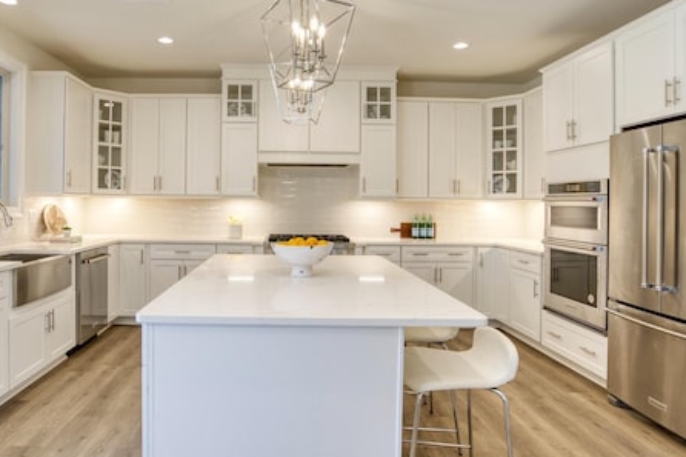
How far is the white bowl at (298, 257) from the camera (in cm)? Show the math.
Edges: (272, 249), (332, 248)
Real size ≈ 30.1 cm
Apparent size = sqrt((332 - 272)^2 + (249 - 248)^2) = 60 px
Focal length ≈ 460 px
Distance = focal length * real size / apparent size = 460 * 30.1 / 60 = 230.8 cm
